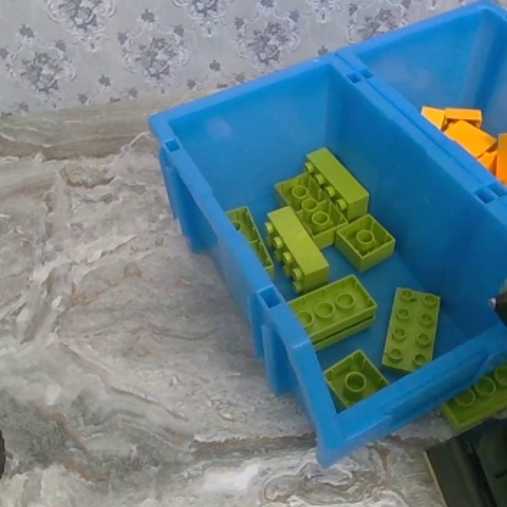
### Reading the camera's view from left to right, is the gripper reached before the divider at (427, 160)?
yes

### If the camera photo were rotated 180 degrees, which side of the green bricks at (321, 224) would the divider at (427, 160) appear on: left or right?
left

